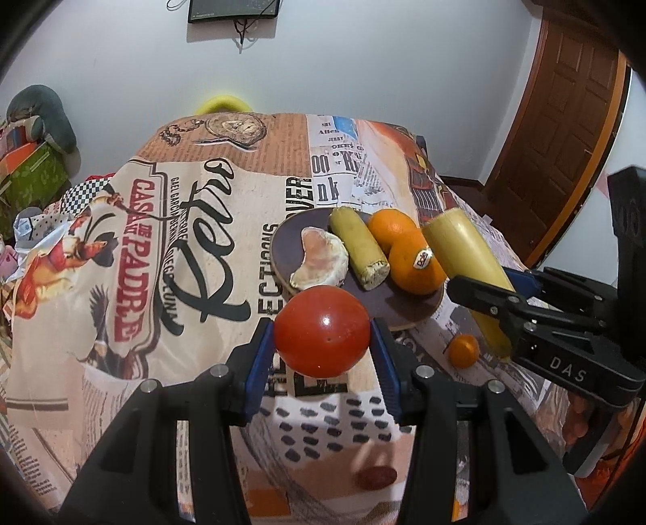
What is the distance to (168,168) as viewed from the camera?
321mm

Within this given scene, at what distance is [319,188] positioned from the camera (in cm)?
38.2

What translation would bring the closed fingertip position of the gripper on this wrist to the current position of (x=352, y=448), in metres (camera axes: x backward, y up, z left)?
(-0.012, -0.103, -0.021)

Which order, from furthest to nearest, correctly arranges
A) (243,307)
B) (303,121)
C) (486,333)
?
(303,121) → (243,307) → (486,333)

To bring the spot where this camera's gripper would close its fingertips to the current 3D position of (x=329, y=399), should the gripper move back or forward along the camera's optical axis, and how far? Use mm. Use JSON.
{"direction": "forward", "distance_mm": 39}

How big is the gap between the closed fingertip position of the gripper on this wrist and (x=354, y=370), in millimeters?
86

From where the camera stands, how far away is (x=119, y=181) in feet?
0.82

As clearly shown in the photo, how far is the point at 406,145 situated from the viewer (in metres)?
0.50

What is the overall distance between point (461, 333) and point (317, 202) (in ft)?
0.86

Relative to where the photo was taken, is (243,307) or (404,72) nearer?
(243,307)

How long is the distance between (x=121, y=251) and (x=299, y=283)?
7.87 inches

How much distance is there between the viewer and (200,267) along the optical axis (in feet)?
0.77

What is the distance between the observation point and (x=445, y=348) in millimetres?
216

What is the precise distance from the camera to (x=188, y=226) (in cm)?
24.7

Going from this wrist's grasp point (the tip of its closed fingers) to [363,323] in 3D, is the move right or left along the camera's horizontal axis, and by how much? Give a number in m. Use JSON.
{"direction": "right", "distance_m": 0.019}

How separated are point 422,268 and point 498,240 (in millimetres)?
268

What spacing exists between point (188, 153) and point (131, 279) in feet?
0.81

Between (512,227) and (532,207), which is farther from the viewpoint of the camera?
(512,227)

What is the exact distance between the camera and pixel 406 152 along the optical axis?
1.598 feet

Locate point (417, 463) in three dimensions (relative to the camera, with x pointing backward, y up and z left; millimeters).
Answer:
(-40, -47, -22)

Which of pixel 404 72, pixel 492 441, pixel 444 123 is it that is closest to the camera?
pixel 492 441

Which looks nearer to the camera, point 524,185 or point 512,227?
point 524,185

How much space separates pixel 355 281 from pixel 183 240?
18.8 centimetres

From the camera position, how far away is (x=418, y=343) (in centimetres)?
21.6

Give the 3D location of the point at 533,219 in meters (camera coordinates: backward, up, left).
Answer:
(-1.403, 0.315, -1.641)

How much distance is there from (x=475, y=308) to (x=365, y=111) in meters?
1.40

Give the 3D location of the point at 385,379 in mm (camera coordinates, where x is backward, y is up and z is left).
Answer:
(-84, -45, -23)
